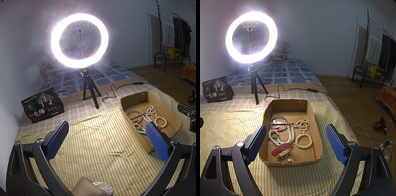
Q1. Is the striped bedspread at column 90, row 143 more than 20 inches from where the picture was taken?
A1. no

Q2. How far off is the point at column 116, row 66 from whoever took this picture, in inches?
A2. 42.6 inches

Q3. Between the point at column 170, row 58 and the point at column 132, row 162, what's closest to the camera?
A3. the point at column 132, row 162

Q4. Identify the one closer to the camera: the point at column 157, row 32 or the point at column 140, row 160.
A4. the point at column 140, row 160

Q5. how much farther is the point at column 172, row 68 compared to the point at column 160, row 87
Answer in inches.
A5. 20.7 inches

